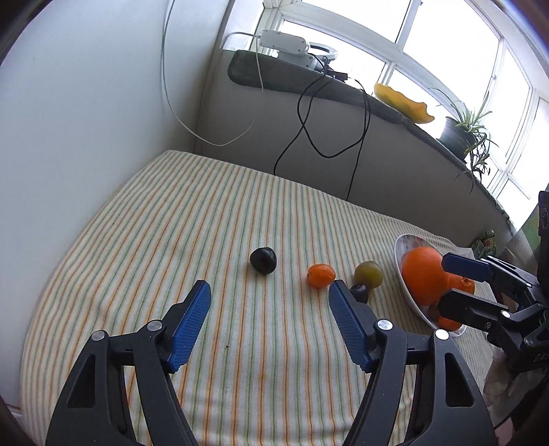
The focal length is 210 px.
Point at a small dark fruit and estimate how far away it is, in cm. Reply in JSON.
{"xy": [264, 257], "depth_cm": 19.0}
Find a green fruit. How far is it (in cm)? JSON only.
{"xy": [369, 273], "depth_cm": 20.5}
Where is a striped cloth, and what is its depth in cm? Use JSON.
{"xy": [269, 374], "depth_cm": 12.9}
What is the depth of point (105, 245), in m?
0.160
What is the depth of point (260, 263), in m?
0.190
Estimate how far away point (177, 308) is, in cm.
8.1
